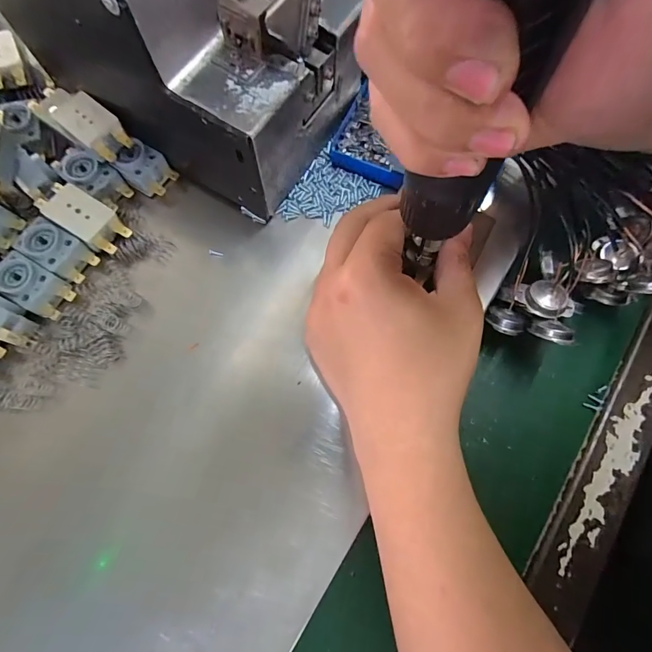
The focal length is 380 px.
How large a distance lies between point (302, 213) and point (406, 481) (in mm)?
190

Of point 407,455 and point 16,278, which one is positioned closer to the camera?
point 407,455

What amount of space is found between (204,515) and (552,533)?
1.301ft

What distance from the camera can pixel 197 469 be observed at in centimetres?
49.6

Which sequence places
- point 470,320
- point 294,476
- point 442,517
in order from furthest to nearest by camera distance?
point 294,476 > point 470,320 > point 442,517

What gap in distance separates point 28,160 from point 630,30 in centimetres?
31.6

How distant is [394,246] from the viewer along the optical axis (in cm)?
18.2

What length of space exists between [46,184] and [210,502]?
396 millimetres

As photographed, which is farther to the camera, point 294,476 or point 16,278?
point 294,476

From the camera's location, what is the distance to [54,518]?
0.405m

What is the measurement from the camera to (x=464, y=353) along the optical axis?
6.97 inches

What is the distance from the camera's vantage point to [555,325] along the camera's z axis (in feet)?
0.759

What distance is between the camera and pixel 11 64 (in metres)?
0.280

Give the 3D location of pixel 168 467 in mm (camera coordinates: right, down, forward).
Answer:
(-203, 184, 484)

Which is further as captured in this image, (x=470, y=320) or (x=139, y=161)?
(x=139, y=161)

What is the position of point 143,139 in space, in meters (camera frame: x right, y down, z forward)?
(-0.126, -0.128, 0.265)

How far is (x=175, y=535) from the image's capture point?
0.462 meters

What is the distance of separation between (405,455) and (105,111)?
275mm

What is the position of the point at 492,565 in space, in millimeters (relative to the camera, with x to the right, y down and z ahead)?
(76, 109, 168)

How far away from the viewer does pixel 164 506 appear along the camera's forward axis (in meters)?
0.463

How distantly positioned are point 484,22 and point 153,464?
53.2cm

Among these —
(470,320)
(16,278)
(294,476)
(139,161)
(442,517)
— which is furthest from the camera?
(294,476)

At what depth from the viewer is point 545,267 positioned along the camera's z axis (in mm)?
258
